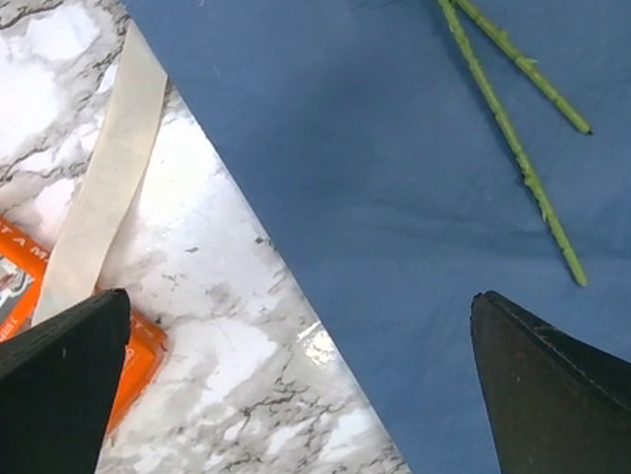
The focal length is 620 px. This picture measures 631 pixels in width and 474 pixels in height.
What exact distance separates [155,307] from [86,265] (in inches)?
1.72

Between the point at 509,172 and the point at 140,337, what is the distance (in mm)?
193

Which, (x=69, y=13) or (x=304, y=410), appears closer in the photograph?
(x=69, y=13)

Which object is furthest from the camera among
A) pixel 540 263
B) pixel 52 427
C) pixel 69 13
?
pixel 540 263

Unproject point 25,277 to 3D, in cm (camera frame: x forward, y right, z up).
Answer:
(27.9, -13.1, -1.8)

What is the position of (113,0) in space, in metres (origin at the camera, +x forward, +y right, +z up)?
(0.276, -0.092, 0.107)

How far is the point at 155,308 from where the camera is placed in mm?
308

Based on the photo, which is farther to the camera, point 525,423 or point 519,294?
point 519,294

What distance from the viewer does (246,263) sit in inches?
11.94

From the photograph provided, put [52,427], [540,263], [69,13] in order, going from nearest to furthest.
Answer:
[52,427]
[69,13]
[540,263]

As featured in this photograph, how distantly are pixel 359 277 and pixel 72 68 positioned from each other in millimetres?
167

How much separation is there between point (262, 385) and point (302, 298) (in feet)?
0.17

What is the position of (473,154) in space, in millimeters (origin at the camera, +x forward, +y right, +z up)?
(290, 75, 40)

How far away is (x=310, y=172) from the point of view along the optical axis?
28.9 centimetres

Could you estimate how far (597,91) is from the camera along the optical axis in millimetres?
284

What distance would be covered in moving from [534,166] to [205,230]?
0.530 feet

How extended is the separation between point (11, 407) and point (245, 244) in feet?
0.68

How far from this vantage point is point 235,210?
297mm

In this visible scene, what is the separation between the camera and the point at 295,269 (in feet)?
0.98

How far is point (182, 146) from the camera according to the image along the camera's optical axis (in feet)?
0.95

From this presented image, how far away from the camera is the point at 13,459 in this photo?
0.315 feet

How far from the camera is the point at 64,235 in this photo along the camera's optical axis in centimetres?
28.2
